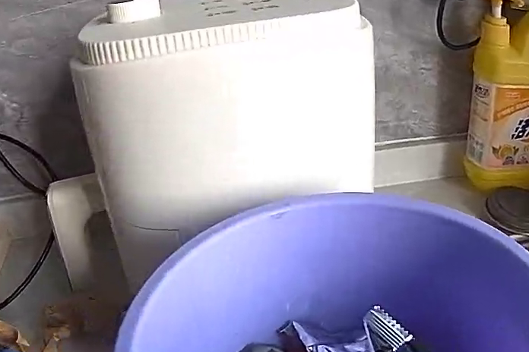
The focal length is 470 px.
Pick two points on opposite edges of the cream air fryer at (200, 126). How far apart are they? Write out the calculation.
Actual span ≈ 18.2 cm
Endpoints: (92, 155), (373, 82)
Span in pixels = √((373 − 92)² + (155 − 82)²) = 290 px
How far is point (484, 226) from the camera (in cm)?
20.2
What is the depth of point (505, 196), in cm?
45.5
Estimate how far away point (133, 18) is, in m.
0.290
